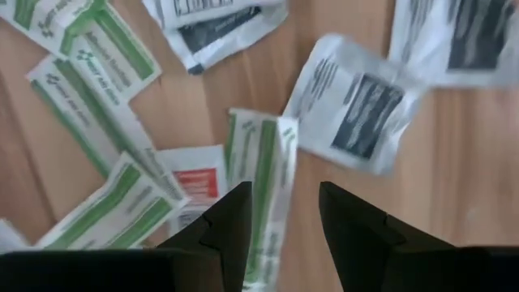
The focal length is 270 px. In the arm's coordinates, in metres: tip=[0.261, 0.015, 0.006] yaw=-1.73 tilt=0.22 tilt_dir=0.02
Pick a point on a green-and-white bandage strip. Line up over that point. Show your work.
Green-and-white bandage strip: pixel (262, 142)
Going straight down, the gripper lands at: (289, 181)
Gap right in the image ≈ -0.013 m
Gap up in the image ≈ 0.019 m
Image right, in the arm's axes = (cos(yaw), sin(yaw)) = (cos(-1.73), sin(-1.73)) = (-0.159, -0.987)
Image up, in the arm's axes = (-sin(yaw), cos(yaw)) = (0.987, -0.159)
Move = gap right × image right + gap up × image up = -0.013 × (-0.159, -0.987) + 0.019 × (0.987, -0.159) = (0.021, 0.010) m
New position = tip + move = (0.261, 0.015) + (0.021, 0.010) = (0.282, 0.025) m
Distance to move = √(0.021² + 0.010²) = 0.023 m
Lined up already (within 0.02 m)? 0.023 ≥ 0.02, so no
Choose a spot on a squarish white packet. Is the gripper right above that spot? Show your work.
Squarish white packet: pixel (353, 102)
Going straight down, the gripper lands at: (289, 181)
Gap right in the image ≈ 0.028 m
Gap up in the image ≈ 0.037 m
Image right, in the arm's axes = (cos(yaw), sin(yaw)) = (cos(-1.73), sin(-1.73)) = (-0.159, -0.987)
Image up, in the arm's axes = (-sin(yaw), cos(yaw)) = (0.987, -0.159)
Move = gap right × image right + gap up × image up = 0.028 × (-0.159, -0.987) + 0.037 × (0.987, -0.159) = (0.032, -0.034) m
New position = tip + move = (0.261, 0.015) + (0.032, -0.034) = (0.293, -0.019) m
Distance to move = √(0.032² + (-0.034)²) = 0.047 m
Lined up (within 0.02 m)? 0.047 ≥ 0.02, so no
